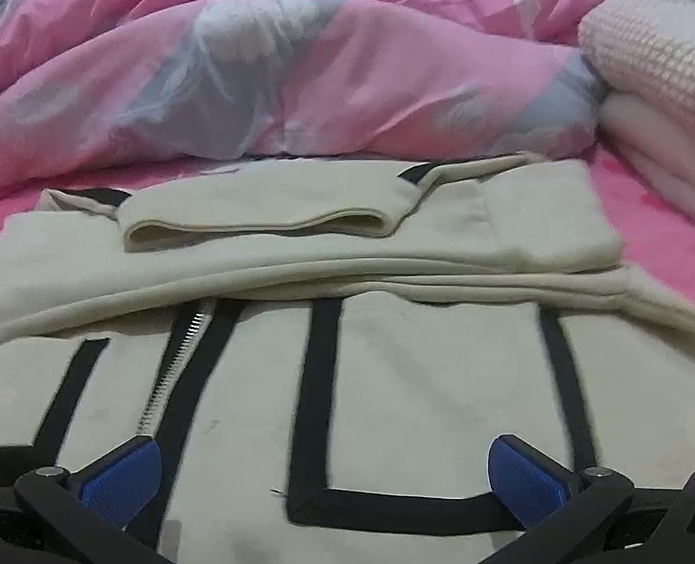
deeper of the spot at pixel (265, 334) and the spot at pixel (329, 389) = The spot at pixel (265, 334)
sensor-to-spot at pixel (473, 189) distance = 34.0cm
the spot at pixel (127, 133) compared to the spot at pixel (691, 251), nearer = The spot at pixel (691, 251)
the spot at pixel (492, 59) depth = 43.2cm
Euclidean distance the spot at pixel (492, 59) to the spot at pixel (473, 189) = 17.8cm
the spot at pixel (627, 110) z distance from camera = 45.8cm
direct distance the spot at pixel (329, 389)–the spot at pixel (627, 110) = 45.4cm
